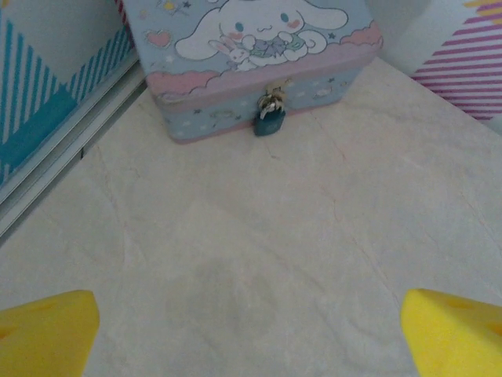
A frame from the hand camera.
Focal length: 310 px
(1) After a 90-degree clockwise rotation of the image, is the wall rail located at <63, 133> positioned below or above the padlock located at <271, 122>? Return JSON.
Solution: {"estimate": "above"}
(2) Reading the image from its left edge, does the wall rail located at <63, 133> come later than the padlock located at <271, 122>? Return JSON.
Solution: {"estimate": "no"}
